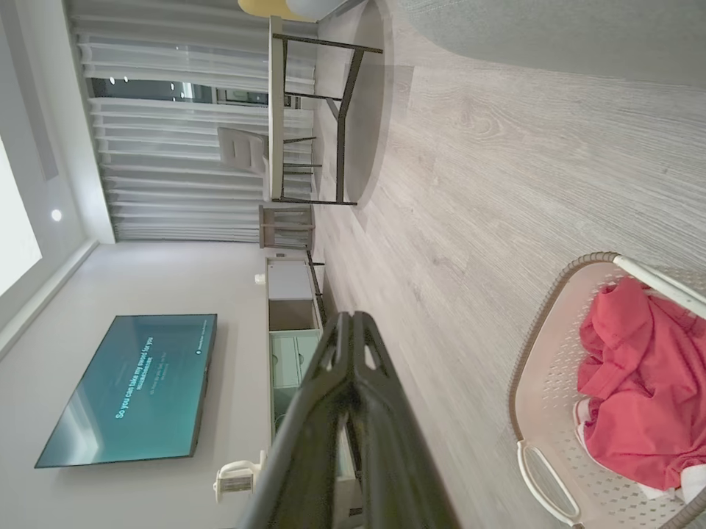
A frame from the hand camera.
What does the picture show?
A sideways view of a bright room with a gripper in front, a basket of red and white fabric on the floor, a TV on the wall, and a table near sheer curtains.
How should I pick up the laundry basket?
Grip it by its white handles and keep it level so the clothes stay inside.
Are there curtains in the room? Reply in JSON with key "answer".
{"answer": "yes"}
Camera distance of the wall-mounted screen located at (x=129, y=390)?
Approx. 232 cm
